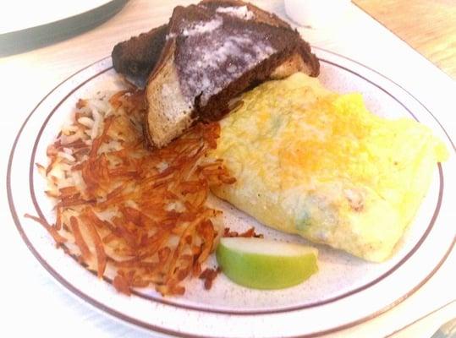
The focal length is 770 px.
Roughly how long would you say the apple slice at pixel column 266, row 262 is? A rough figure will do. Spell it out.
Six centimetres
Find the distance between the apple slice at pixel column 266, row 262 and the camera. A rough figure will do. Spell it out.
Forty-seven centimetres
